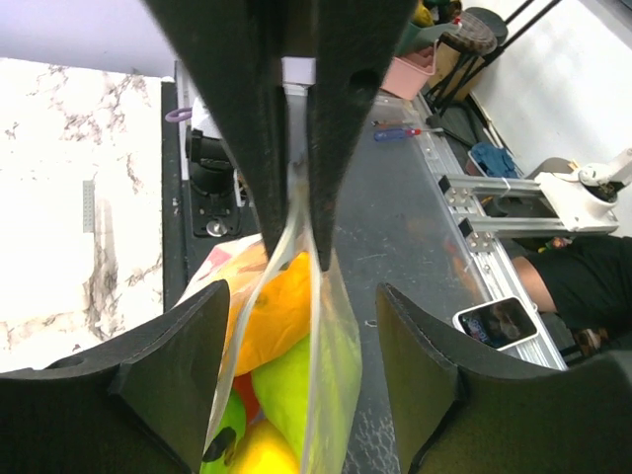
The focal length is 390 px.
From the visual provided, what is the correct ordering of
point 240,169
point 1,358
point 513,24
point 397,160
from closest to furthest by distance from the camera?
1. point 240,169
2. point 1,358
3. point 397,160
4. point 513,24

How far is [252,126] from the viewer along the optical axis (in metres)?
0.10

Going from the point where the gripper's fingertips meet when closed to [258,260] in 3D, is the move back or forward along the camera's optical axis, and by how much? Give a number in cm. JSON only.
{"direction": "forward", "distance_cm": 4.3}

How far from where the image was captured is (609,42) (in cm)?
189.1

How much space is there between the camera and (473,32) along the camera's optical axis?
1.75 metres

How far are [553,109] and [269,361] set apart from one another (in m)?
2.55

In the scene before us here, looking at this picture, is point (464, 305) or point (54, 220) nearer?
point (54, 220)

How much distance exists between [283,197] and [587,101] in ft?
8.11

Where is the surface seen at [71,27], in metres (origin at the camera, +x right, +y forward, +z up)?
(-0.425, 0.657, 0.368)

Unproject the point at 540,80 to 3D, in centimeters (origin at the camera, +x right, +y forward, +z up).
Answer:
(129.7, 224.3, 94.5)

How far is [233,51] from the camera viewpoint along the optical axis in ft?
0.27

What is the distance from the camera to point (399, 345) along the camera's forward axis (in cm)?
10.5

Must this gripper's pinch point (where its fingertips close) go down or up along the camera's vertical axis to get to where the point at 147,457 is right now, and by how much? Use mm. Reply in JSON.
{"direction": "down", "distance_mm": 25}

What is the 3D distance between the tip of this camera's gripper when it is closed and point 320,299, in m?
0.008

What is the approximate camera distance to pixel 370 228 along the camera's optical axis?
2.243ft

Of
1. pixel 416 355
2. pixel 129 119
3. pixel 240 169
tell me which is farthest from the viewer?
pixel 129 119

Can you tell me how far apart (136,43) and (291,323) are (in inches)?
28.81

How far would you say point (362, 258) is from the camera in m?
0.64

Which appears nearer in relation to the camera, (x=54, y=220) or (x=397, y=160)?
(x=54, y=220)

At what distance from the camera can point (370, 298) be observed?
1.971ft

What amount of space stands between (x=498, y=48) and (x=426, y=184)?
182.2cm

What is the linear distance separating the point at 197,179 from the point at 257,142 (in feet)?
1.67

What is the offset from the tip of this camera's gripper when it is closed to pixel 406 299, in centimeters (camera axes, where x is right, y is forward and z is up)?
(3.4, -2.6, 0.0)

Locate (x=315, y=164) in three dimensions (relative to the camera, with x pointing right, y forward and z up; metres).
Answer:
(-0.001, 0.111, 0.022)

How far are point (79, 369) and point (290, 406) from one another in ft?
0.49

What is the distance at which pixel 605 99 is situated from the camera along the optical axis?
1933mm

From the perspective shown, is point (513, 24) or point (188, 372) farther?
point (513, 24)
